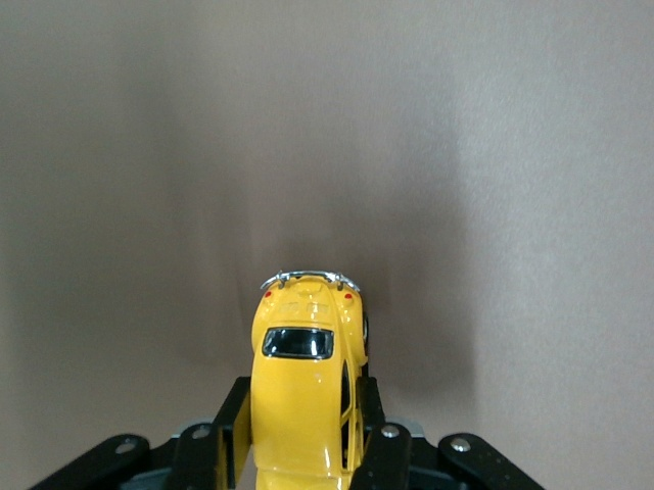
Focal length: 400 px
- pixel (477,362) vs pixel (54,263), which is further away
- pixel (54,263)
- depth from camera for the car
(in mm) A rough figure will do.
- around 138 mm
